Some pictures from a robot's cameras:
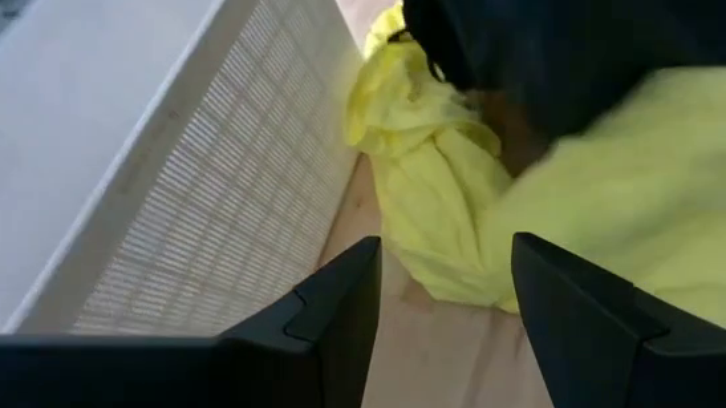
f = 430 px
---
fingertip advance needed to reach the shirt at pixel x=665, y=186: 16.1 cm
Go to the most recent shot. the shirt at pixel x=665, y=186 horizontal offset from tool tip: right 15.9 cm
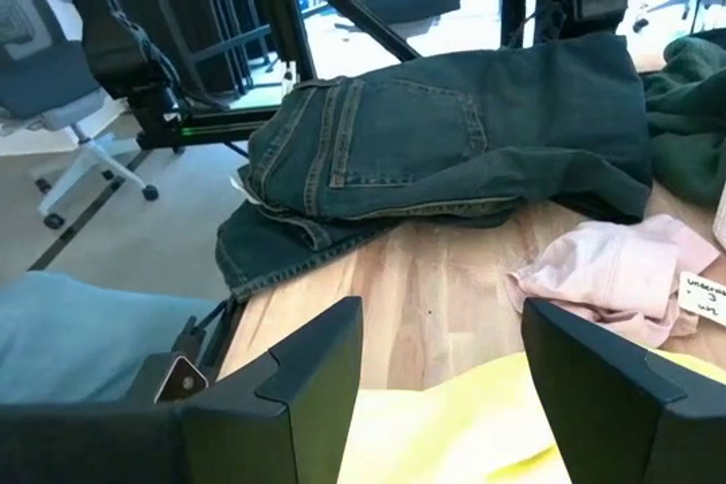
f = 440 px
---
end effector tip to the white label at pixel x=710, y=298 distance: 31.3 cm
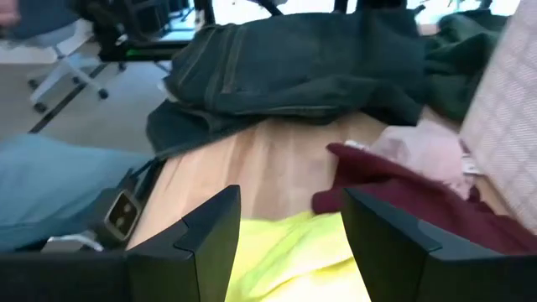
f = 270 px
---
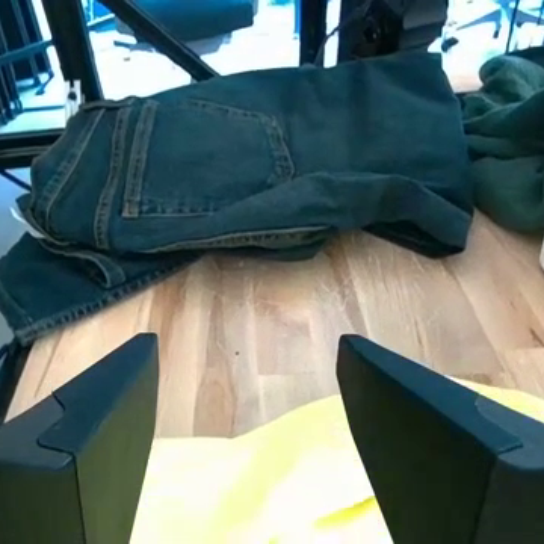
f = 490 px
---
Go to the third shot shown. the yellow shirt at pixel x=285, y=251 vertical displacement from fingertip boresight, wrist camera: down 11.4 cm
